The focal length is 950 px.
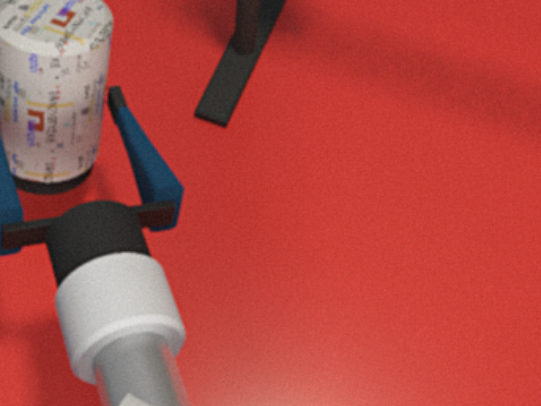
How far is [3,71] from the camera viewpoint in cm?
61.5

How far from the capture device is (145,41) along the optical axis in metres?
0.842

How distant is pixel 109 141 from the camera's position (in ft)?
2.597

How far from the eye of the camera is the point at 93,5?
628 millimetres

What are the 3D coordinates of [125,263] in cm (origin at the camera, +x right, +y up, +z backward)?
(-8.3, -3.4, -53.9)

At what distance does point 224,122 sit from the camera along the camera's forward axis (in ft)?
2.615

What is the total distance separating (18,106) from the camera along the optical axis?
629 mm

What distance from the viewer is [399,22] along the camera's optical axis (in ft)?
2.868

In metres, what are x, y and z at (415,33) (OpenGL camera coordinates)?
(0.133, 0.155, -0.870)

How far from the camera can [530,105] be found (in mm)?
843

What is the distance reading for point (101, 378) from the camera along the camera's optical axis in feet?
1.694
